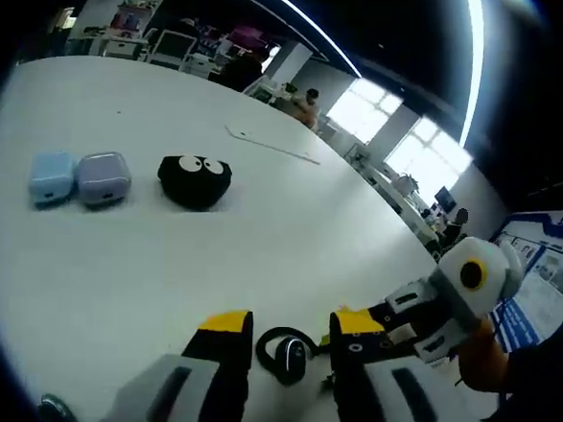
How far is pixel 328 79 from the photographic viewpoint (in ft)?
16.304

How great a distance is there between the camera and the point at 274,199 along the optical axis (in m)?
0.268

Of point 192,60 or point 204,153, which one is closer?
point 204,153

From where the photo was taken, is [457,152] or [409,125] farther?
[409,125]

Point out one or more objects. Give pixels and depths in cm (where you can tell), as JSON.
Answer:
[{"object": "lilac case", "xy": [104, 177]}, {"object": "large white table", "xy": [295, 233], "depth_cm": 23.6}, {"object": "pale blue case", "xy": [51, 177]}, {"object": "black ear-hook earbud", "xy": [284, 351], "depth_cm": 10.9}]

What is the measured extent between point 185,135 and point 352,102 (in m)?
5.572

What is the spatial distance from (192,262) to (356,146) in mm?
5053

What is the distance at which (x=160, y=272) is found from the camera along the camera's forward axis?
0.112 metres

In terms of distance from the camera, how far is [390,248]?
0.395 meters

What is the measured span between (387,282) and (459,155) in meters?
4.959

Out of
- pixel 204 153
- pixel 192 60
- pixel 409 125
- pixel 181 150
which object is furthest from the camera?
pixel 409 125

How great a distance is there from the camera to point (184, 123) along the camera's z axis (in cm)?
28.8

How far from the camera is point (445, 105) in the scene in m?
2.559

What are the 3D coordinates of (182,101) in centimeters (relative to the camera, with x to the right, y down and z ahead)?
(-22.1, -24.4, 36.4)

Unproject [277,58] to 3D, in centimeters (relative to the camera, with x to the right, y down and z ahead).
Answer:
(-17.3, -462.3, 485.1)

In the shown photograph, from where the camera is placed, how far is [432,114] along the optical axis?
3309 mm

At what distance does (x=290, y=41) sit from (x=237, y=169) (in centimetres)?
660.9

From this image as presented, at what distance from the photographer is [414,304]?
0.447 feet
